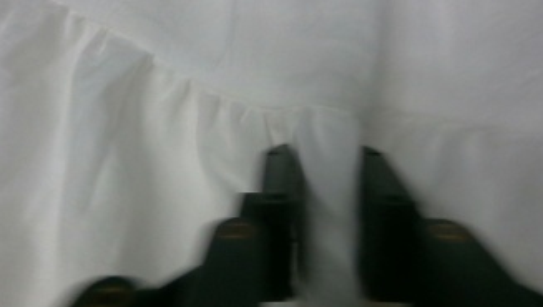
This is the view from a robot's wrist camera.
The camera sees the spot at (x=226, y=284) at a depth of 0.060 m.
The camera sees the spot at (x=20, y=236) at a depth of 0.166 m.
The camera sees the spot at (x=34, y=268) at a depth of 0.158 m.
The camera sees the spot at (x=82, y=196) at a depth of 0.163 m.
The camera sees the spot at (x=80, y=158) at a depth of 0.169 m.
